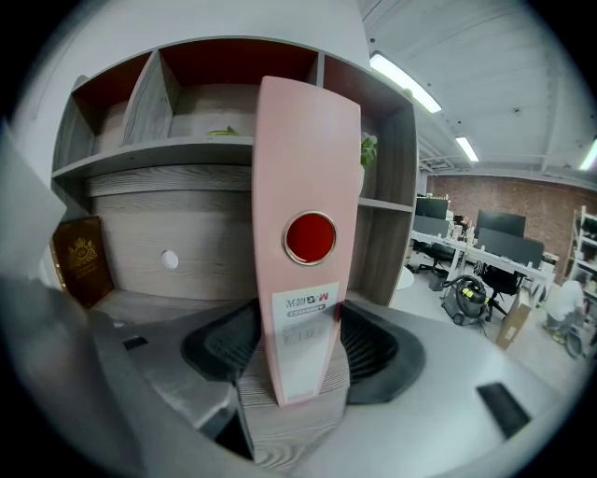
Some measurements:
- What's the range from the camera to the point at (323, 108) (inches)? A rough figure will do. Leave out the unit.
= 2
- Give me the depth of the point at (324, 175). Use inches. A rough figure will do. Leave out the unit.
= 3
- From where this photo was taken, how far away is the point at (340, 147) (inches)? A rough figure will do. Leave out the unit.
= 3
